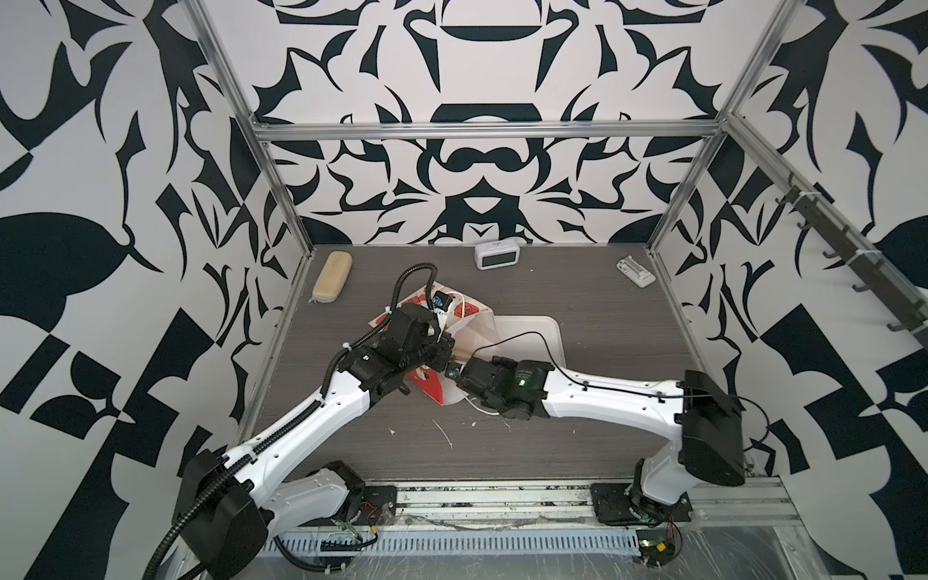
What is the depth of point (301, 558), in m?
0.700
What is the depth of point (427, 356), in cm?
67.0
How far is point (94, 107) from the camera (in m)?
0.553
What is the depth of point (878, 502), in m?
0.601
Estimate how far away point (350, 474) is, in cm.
67.3
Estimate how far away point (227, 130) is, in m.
0.889
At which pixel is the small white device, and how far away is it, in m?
(630, 267), 1.162 m
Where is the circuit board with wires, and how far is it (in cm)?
(658, 546), 71.0 cm
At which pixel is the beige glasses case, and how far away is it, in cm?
(330, 280), 110.3 cm
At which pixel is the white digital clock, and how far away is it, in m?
(494, 254), 1.130 m
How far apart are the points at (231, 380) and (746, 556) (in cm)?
116.3
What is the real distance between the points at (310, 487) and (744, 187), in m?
1.112
